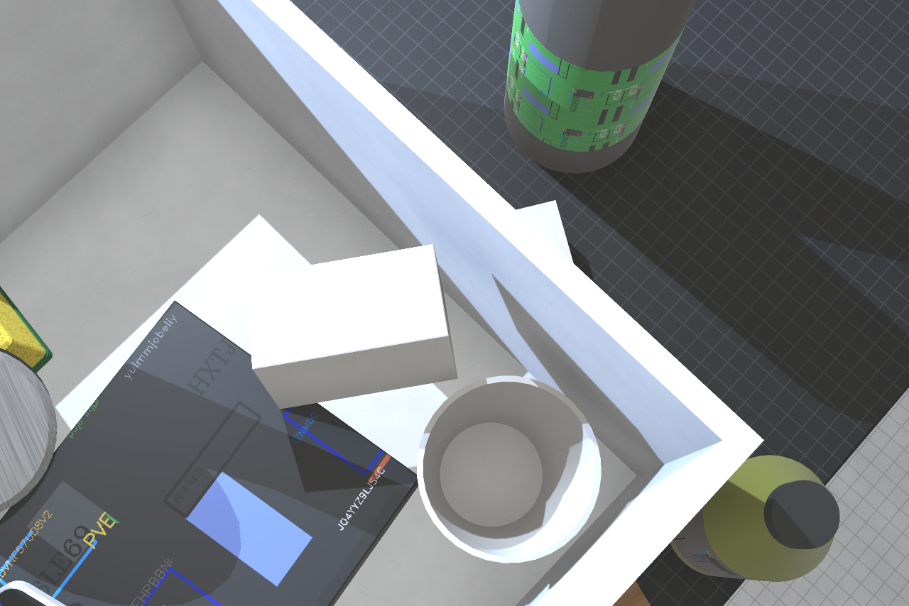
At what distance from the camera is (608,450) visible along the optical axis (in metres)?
0.670

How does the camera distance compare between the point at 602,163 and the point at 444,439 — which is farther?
the point at 602,163

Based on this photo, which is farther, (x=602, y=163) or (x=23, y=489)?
(x=602, y=163)

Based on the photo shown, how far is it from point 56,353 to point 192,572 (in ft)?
0.664

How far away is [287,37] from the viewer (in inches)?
19.57

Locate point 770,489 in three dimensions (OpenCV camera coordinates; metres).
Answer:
(0.146, 0.086, 0.521)

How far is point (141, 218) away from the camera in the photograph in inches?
27.59

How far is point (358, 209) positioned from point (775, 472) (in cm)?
30.3

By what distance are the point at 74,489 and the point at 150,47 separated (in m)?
0.266

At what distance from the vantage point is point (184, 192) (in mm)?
704

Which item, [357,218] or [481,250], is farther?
[357,218]

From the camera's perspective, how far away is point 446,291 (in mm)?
684

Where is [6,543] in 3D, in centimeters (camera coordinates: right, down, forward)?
(-21.7, 11.7, 54.8)

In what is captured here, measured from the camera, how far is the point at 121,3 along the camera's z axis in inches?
23.96

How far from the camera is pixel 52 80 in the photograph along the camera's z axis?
61.2 centimetres

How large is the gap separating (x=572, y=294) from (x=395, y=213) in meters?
0.178

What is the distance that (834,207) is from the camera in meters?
0.706
